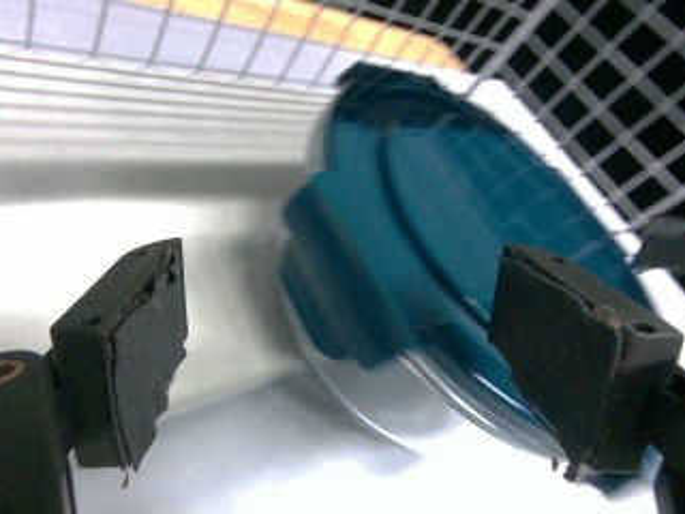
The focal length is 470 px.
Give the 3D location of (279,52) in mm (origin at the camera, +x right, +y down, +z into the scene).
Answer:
(-41, -130, 293)

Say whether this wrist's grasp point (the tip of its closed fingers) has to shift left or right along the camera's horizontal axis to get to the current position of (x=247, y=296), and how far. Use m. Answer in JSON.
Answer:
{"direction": "left", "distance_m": 0.034}

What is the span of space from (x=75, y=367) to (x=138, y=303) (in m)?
0.014

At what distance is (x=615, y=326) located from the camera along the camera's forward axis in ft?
0.241

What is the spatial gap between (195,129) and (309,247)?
10.9 cm

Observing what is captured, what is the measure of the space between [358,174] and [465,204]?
2.08 inches

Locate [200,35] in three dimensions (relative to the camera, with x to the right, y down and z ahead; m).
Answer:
(-0.080, -0.124, 0.253)

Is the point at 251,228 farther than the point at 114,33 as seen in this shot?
No

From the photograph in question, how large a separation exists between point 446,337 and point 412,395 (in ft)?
0.329

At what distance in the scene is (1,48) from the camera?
0.171 m

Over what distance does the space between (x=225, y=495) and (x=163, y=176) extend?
0.119 metres

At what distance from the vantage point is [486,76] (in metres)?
0.366

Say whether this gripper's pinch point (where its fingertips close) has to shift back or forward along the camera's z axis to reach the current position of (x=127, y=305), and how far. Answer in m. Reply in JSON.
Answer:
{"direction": "back", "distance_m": 0.043}

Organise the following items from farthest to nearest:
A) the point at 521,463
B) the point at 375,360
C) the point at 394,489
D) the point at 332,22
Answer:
the point at 332,22
the point at 521,463
the point at 394,489
the point at 375,360

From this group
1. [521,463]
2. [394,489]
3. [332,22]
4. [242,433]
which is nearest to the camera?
[242,433]

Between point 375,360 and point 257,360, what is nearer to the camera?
point 375,360

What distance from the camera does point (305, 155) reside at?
0.240 metres

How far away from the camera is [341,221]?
0.119 meters

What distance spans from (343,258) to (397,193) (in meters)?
0.043

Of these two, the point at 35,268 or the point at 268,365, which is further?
the point at 268,365

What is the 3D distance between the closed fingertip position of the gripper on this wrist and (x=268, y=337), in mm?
63

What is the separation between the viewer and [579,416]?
0.080m

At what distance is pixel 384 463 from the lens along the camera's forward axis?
0.592ft

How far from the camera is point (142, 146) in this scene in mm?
183

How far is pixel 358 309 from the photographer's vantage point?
0.115m

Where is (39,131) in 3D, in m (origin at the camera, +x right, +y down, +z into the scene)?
(-0.111, -0.046, 0.159)

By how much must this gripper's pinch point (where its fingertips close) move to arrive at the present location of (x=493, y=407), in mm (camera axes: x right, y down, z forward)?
(38, 29, 3)
